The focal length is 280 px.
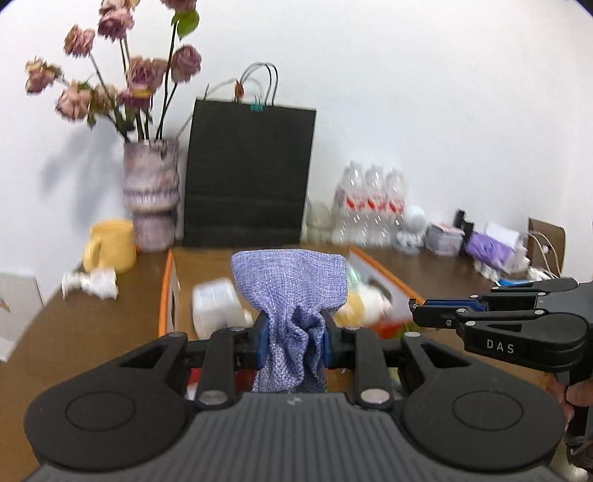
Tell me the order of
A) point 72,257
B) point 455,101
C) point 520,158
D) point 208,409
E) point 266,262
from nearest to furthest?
1. point 208,409
2. point 266,262
3. point 72,257
4. point 455,101
5. point 520,158

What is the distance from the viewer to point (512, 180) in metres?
0.834

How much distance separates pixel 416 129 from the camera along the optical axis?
69.1cm

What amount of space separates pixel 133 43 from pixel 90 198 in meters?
0.418

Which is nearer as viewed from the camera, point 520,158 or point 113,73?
point 113,73

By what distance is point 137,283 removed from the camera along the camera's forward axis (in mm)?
438

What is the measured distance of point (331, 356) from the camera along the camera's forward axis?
100 millimetres

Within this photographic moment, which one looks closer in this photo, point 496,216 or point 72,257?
point 72,257

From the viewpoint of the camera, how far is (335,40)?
556mm

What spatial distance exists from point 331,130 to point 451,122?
1.351 ft

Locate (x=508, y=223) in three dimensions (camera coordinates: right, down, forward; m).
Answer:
(0.895, -0.107, 0.909)

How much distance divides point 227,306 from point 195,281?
129 mm

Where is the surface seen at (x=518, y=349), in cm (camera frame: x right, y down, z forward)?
(12.8, 5.8, 11.3)

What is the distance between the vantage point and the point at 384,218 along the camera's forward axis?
72.6cm

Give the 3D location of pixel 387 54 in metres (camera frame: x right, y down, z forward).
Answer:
(0.251, -0.530, 0.591)

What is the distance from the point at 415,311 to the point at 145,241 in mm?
551

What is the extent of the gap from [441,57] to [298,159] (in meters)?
0.603

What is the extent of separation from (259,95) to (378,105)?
0.312 meters

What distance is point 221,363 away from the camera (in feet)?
0.249

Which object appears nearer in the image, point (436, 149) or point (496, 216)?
point (436, 149)

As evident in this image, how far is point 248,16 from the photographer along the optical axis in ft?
1.619

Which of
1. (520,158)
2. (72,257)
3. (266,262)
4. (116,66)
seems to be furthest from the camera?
(520,158)

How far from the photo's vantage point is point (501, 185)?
2.721 ft
